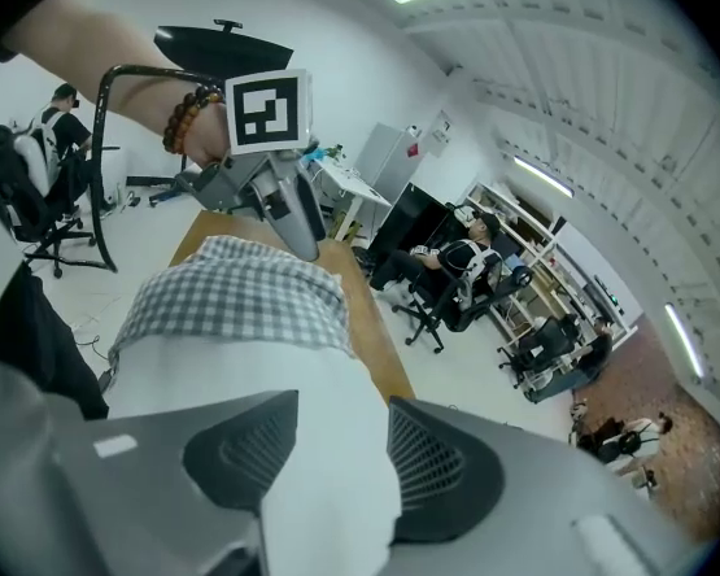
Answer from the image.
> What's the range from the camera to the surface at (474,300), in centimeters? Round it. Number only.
144
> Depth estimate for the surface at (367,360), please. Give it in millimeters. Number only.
463
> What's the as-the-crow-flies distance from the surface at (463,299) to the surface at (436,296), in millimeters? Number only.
218
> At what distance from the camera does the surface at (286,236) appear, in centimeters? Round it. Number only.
18
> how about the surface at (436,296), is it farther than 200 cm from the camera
No
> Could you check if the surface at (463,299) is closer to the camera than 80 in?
Yes
